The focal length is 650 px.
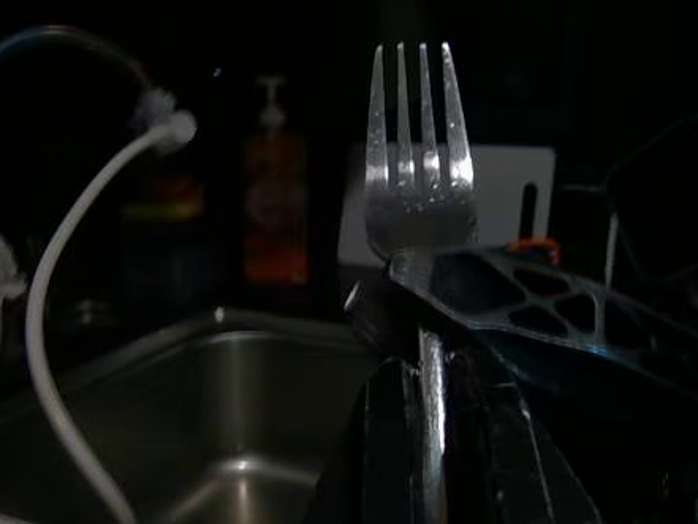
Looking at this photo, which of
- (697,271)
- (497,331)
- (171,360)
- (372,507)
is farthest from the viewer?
(171,360)

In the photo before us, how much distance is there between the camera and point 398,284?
0.362 ft

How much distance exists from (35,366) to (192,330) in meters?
0.31

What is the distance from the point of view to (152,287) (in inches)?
31.26

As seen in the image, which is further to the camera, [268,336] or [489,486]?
[268,336]

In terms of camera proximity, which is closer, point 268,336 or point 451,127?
point 451,127

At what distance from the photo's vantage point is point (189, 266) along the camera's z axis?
0.82m

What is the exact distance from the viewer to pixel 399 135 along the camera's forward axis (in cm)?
13.3

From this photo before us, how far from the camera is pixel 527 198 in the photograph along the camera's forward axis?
876mm

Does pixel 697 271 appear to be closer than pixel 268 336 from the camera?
Yes

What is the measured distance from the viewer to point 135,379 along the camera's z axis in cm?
67.5

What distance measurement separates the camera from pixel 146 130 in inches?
25.36

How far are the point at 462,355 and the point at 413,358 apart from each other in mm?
14

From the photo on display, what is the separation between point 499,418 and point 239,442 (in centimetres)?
75.5

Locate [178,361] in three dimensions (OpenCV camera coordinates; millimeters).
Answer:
(-189, 111, 723)

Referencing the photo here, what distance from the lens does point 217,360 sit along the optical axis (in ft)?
2.52

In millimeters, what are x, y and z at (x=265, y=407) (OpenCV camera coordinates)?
(-102, 179, 791)

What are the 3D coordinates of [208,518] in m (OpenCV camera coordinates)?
(-0.160, 0.293, 0.732)

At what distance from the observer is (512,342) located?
0.342 ft

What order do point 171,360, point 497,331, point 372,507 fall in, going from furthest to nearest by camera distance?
point 171,360, point 497,331, point 372,507

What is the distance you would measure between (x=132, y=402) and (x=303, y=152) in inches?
15.18

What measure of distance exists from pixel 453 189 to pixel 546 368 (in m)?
0.04

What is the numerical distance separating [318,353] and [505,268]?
664 mm
